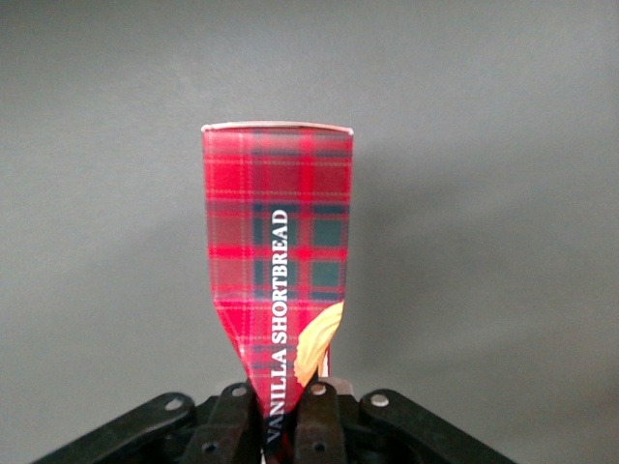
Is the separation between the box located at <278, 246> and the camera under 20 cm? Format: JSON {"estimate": true}
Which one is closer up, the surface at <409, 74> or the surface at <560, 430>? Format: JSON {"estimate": "surface at <409, 74>"}
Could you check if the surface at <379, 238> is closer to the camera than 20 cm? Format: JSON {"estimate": false}
